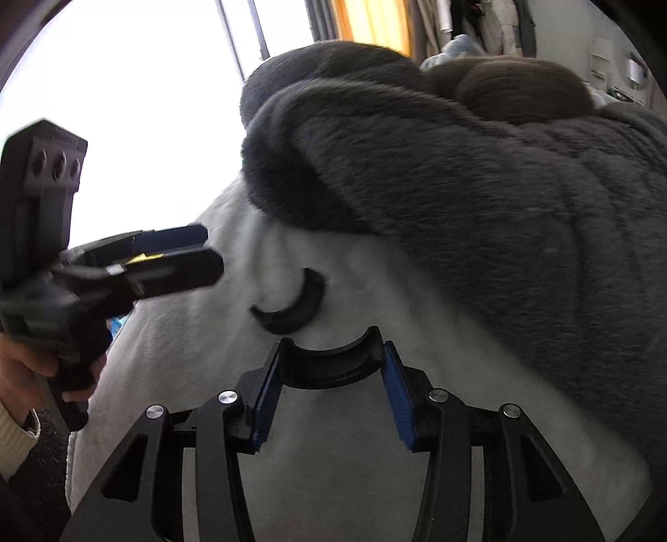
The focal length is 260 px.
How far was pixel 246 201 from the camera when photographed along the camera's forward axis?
282 millimetres

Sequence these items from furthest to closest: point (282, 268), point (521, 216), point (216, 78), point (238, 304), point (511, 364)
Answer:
point (216, 78)
point (282, 268)
point (238, 304)
point (511, 364)
point (521, 216)

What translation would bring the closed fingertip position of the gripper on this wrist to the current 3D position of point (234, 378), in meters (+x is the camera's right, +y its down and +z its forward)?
(-0.060, 0.022, 0.010)

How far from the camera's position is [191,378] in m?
0.138

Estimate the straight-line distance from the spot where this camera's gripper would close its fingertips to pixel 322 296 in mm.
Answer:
47

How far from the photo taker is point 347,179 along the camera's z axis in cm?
13.3

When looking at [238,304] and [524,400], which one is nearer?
[524,400]

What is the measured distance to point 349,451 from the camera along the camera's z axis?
0.106 metres

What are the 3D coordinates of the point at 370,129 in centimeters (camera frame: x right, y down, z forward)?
(2.1, -8.2, 12.0)

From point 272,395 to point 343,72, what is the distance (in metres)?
0.256

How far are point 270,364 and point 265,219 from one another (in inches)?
6.98

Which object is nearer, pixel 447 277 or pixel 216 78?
pixel 447 277

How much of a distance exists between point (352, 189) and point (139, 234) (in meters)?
0.152

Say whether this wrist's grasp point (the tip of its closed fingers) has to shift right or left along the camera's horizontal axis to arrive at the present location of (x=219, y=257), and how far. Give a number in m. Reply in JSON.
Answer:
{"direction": "left", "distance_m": 0.050}

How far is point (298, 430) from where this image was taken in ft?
0.381

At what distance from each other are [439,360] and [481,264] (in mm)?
60

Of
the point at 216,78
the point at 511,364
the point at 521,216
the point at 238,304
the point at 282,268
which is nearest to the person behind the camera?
the point at 521,216

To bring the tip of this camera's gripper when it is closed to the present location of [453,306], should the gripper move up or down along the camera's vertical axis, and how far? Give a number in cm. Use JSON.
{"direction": "up", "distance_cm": 2.0}

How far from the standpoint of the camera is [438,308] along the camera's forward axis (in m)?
0.158

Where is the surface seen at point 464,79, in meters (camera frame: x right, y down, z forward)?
(0.135, -0.207, 0.174)

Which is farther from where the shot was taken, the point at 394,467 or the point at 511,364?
the point at 511,364

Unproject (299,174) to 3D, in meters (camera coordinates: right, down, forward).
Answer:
(-0.026, -0.083, 0.186)

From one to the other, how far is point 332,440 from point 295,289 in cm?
10.7

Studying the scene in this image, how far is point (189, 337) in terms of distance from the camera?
16.0 centimetres

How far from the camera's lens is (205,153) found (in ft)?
4.543

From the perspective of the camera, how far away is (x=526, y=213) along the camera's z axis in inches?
3.68

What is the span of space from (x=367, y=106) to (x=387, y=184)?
0.052 m
